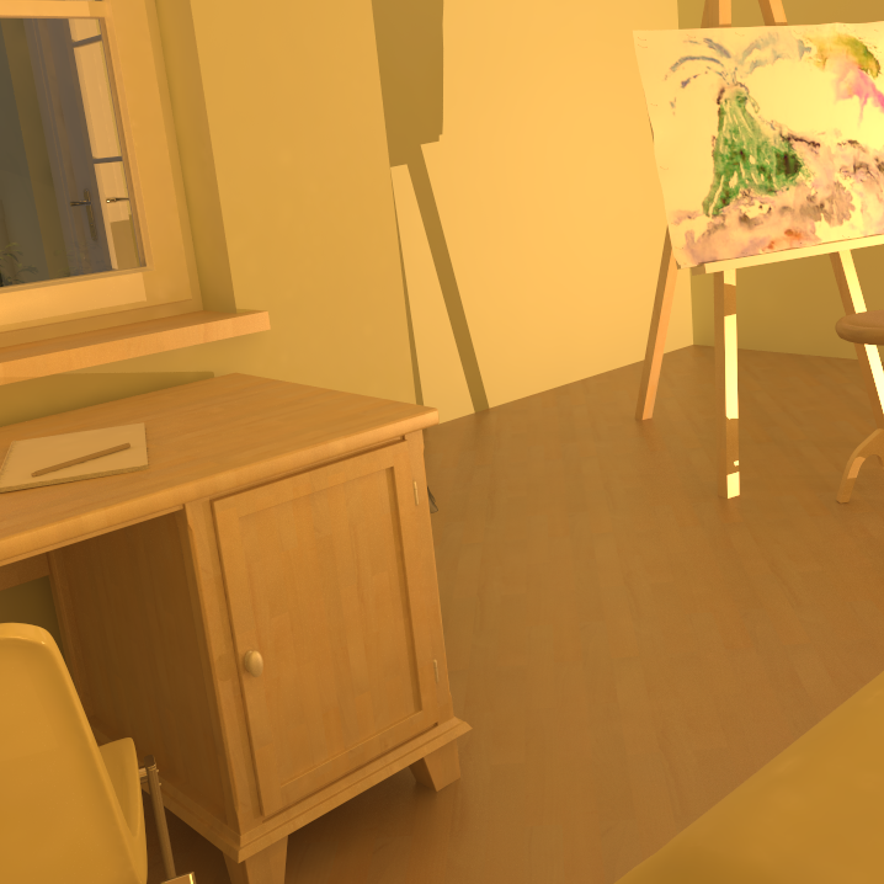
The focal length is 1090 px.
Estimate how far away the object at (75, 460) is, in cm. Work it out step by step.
Edge pixels: (31, 475), (130, 445)
Physical size: about 16.2 cm
Size in pixels = sqrt((130 - 31)^2 + (475 - 445)^2) = 103 px
Depth = focal length * physical size / size in pixels = 1090 * 16.2 / 103 = 171.4 cm
